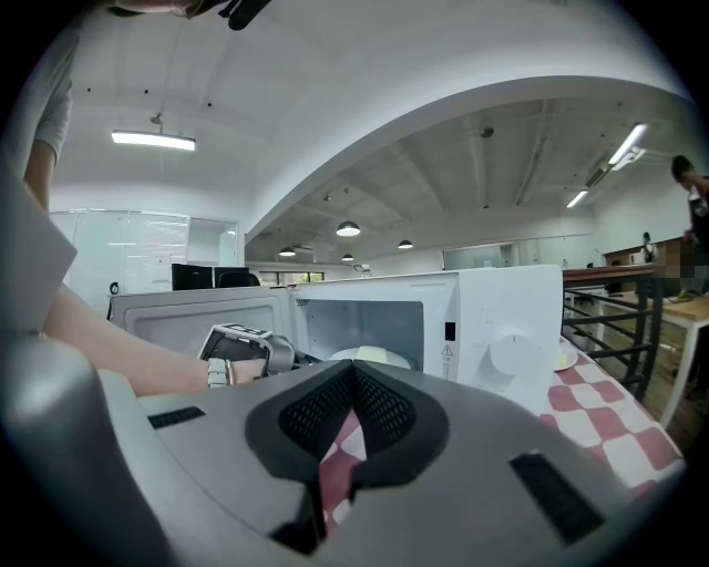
Please tell me the depth of the spot at pixel (x=509, y=250) as seen from the camera. (Unit: m) -> 4.20 m.
What's the range from the camera to the spot at pixel (x=214, y=216) (m)? -> 2.45 m.
How far is the spot at pixel (x=509, y=250) away from the spot at pixel (x=379, y=178) (m)? -> 4.63 m.
